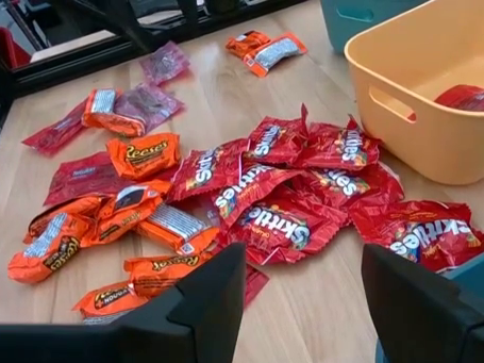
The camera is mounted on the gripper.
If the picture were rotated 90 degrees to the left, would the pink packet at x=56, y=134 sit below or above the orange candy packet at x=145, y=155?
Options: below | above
below
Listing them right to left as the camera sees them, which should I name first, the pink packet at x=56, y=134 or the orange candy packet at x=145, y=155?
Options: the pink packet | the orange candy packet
the orange candy packet
